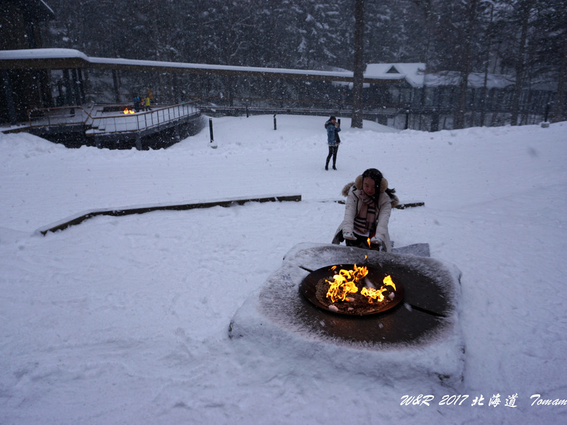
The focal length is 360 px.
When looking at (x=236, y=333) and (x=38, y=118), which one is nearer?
(x=236, y=333)

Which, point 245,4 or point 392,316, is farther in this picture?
point 245,4

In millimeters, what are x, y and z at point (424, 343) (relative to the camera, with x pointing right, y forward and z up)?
(1402, 3614, -1309)

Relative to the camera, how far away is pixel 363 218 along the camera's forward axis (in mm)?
5552

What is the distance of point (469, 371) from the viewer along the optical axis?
11.7 ft

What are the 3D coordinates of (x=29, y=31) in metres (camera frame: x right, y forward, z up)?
(-18.54, 25.79, 13.19)

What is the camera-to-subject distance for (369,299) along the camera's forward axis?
429cm

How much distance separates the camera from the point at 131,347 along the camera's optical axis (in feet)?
12.7

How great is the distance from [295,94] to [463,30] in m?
17.8

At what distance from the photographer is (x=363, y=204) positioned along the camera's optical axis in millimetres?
5493

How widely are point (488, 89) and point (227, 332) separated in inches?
1983

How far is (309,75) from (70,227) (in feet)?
87.6

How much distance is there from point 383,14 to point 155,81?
34899 millimetres

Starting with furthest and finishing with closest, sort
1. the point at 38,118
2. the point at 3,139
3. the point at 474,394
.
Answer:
the point at 38,118 → the point at 3,139 → the point at 474,394

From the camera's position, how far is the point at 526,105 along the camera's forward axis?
4293 cm

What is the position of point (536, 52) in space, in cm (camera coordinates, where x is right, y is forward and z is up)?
(2295, 3314, 1456)

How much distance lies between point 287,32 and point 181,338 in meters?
47.7

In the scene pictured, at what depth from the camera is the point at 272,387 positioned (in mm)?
3369

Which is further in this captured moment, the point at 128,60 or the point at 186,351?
the point at 128,60

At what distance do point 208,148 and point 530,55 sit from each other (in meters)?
33.4

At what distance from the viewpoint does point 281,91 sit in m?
41.3

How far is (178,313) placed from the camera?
4503 millimetres

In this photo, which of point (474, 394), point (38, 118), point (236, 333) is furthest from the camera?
point (38, 118)
